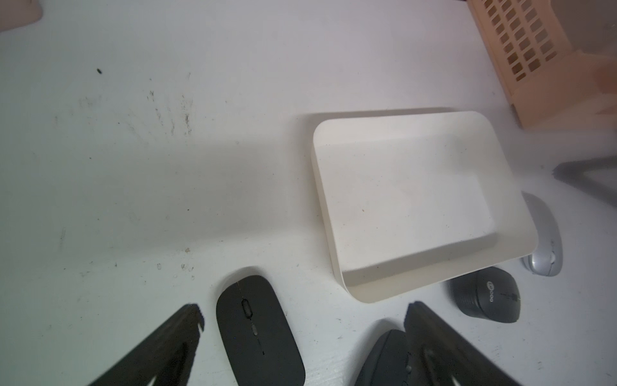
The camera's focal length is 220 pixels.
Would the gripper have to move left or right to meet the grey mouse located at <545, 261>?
Easy: right.
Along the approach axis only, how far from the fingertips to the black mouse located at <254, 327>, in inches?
Approximately 2.3 inches.
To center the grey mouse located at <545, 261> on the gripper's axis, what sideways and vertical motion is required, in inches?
Move 13.0 inches right and 5.1 inches down.
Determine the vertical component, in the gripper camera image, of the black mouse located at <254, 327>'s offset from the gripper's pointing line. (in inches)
4.1 inches down in the tool frame.
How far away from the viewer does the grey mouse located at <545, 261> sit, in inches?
11.7 inches from the camera.
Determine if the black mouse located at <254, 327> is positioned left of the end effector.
Yes
